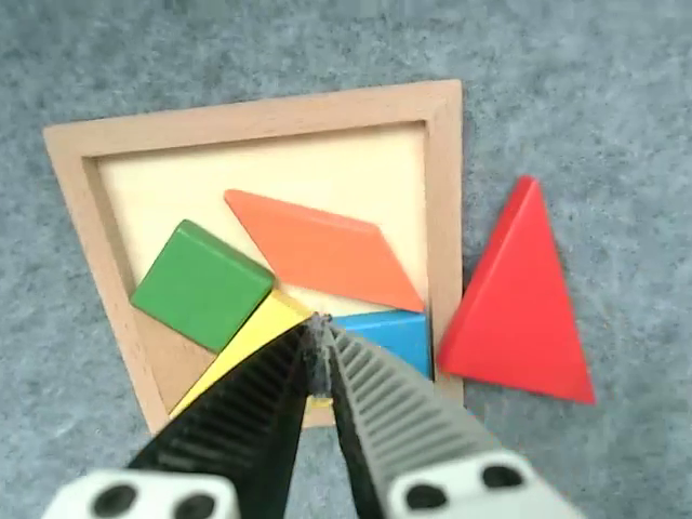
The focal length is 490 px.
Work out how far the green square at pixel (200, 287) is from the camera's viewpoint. The camera is 0.161 meters from the green square at pixel (200, 287).
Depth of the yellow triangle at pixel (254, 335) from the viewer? Its depth is about 0.168 meters.
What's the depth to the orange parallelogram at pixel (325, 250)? 0.155 meters.
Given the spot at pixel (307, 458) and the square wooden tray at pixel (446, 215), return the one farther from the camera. That would be the spot at pixel (307, 458).
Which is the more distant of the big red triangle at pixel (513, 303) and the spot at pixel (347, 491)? The spot at pixel (347, 491) is further.
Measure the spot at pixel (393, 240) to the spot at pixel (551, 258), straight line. They're about 0.050 meters apart.
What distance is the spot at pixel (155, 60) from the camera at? The spot at pixel (155, 60) sits about 0.141 meters away.
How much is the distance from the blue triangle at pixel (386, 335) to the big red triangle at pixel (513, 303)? Around 0.042 meters, point to point.
